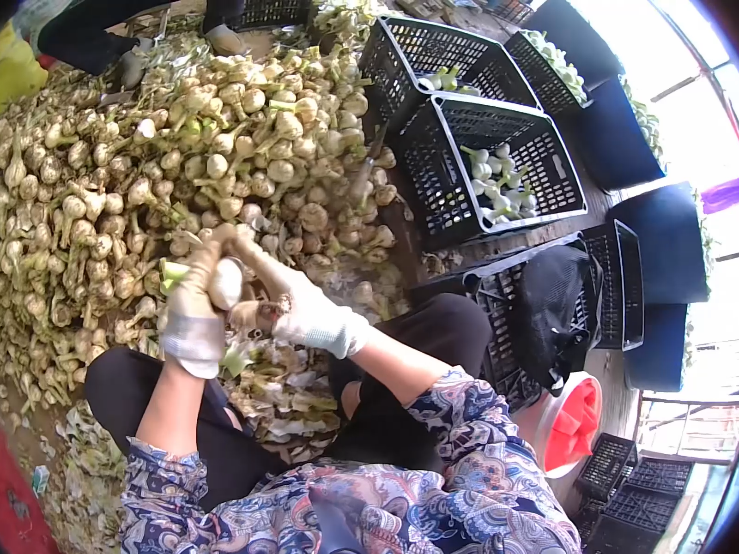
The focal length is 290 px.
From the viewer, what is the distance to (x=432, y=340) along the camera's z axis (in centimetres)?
36.0

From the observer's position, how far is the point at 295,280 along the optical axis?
284 millimetres

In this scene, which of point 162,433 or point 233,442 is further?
point 233,442

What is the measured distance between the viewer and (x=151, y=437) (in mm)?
195

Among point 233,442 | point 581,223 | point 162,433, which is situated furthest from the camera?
point 581,223

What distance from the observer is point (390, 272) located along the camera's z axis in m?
0.724

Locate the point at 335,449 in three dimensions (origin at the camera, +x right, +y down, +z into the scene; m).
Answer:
(-0.057, 0.312, 0.448)

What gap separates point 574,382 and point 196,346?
0.681 m

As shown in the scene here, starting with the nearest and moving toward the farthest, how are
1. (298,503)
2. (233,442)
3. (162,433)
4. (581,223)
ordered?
(298,503) → (162,433) → (233,442) → (581,223)

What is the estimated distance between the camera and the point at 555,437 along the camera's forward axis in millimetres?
397

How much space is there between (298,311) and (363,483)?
0.594ft

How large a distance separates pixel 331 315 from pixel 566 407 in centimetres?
50.5

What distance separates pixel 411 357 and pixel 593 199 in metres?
1.276

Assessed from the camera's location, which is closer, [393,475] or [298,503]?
[298,503]

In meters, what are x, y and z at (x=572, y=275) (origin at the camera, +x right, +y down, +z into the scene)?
(0.393, -0.006, 0.449)

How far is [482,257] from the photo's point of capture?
0.718 metres

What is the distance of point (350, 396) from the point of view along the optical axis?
1.878ft

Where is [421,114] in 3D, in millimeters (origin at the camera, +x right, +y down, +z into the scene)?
(116, -351, 537)

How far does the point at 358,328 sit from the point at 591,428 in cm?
73.8

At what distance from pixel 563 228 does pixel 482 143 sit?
0.470 metres

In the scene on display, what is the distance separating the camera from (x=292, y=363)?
604 mm

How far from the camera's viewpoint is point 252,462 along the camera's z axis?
358 millimetres

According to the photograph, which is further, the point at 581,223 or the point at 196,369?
the point at 581,223
